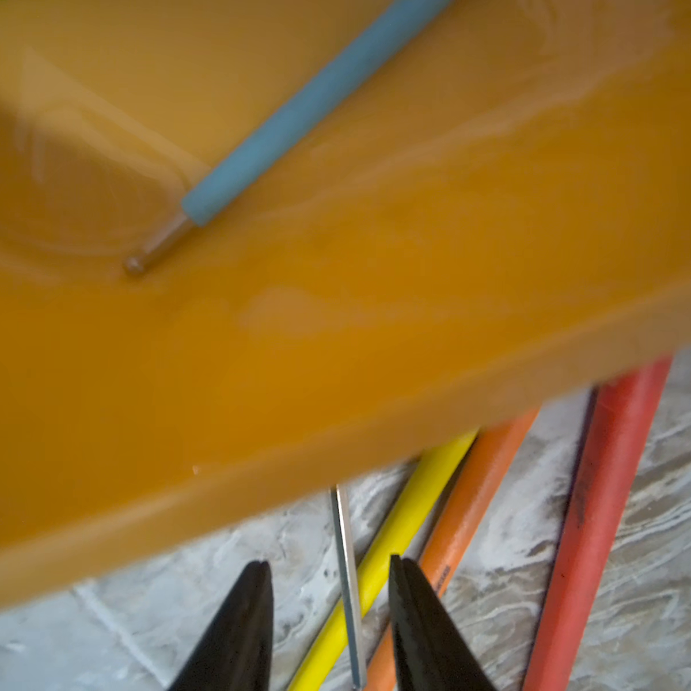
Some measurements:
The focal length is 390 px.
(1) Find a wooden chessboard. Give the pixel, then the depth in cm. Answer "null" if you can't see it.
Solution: null
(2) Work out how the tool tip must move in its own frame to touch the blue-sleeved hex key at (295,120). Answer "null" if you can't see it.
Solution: left 0.8 cm; up 9.3 cm; forward 2.6 cm
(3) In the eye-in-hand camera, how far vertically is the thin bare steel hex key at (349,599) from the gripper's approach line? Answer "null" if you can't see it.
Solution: down 3.1 cm
